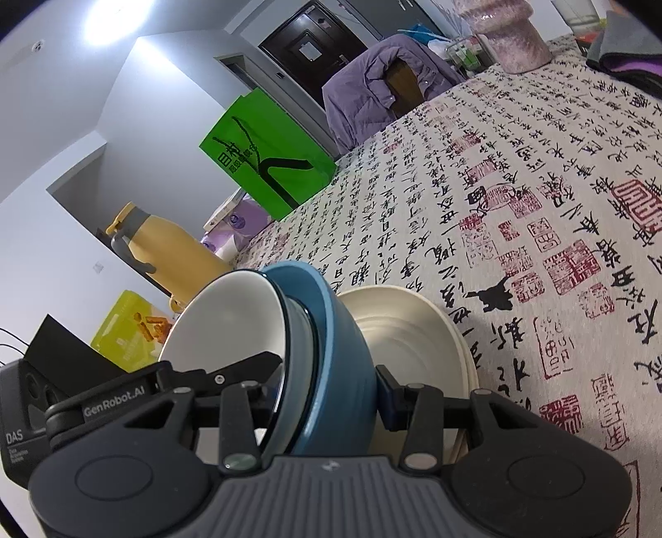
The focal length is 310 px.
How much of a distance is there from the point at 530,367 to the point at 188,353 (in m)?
0.21

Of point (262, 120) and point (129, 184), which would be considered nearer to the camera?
point (262, 120)

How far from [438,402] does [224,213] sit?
2.520ft

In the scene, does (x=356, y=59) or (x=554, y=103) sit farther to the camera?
(x=356, y=59)

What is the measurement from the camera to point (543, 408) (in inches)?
4.93

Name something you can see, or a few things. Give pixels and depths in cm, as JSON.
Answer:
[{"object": "white bowl", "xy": [231, 315], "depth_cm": 18.5}]

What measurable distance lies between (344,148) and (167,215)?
307.0cm

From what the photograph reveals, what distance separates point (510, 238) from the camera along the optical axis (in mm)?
209

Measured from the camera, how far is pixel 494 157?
284 millimetres

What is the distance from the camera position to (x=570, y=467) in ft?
0.14

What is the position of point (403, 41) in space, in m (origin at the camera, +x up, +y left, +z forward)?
(0.997, -0.277, 0.853)

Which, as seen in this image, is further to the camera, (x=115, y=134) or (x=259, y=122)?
(x=115, y=134)

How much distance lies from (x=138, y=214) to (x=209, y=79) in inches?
113.61

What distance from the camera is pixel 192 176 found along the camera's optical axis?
2988 millimetres

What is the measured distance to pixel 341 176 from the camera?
2.002 feet

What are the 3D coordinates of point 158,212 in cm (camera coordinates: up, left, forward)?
(110.4, 221.6, 338.0)

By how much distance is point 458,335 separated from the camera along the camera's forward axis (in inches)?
5.67

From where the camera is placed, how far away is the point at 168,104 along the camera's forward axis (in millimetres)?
2365
